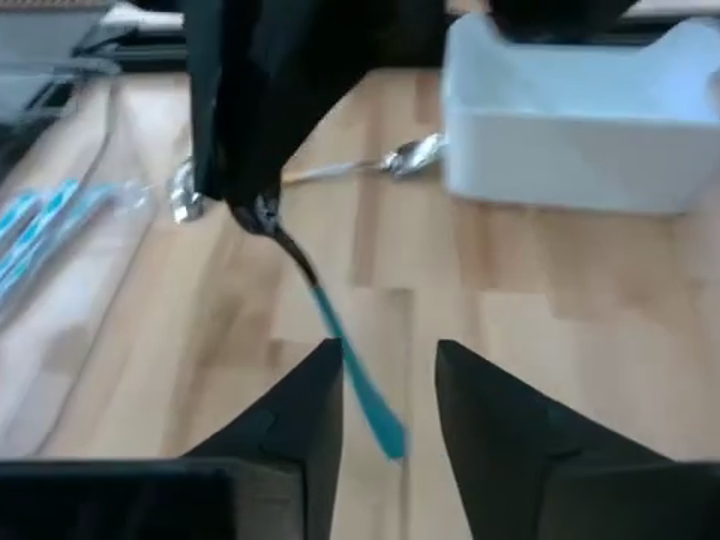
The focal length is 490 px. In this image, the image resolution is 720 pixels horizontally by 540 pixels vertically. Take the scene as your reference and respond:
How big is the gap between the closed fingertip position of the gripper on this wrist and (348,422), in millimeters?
170

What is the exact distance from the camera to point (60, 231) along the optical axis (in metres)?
0.356

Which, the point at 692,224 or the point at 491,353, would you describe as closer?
the point at 491,353

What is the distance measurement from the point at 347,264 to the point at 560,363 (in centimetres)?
14.8

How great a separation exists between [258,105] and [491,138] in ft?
0.730

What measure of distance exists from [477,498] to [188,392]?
0.778 ft

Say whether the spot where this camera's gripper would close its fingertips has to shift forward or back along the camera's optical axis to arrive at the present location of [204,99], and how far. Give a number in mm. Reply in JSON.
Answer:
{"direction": "forward", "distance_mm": 25}

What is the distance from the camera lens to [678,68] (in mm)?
386

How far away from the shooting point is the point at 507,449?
7.0 centimetres

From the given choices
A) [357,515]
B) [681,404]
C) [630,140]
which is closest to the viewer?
[357,515]

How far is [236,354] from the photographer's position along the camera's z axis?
29.7cm

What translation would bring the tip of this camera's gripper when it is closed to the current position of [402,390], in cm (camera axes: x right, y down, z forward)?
(1.7, 4.9, 16.8)

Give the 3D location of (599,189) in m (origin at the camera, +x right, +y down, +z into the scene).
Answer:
(0.166, -0.056, 0.341)

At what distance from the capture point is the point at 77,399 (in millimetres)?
282

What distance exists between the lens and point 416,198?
0.378 meters

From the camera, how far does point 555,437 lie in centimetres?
6.4

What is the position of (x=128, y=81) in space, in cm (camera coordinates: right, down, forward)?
(-24.8, -20.1, 51.1)

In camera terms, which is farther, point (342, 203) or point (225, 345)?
point (342, 203)

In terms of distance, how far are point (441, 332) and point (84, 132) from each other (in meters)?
0.384

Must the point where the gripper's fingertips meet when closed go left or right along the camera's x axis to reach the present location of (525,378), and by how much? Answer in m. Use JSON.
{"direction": "right", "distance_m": 0.087}

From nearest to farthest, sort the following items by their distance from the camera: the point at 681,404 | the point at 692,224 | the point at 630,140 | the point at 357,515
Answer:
the point at 357,515
the point at 681,404
the point at 630,140
the point at 692,224

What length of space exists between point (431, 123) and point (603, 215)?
0.548ft

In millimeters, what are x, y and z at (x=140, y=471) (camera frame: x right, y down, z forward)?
(-16, 14, 34)

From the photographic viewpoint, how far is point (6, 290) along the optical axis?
323 mm

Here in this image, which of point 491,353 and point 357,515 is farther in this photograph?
point 491,353

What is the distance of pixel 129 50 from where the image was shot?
524 millimetres

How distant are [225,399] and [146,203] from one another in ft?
0.633
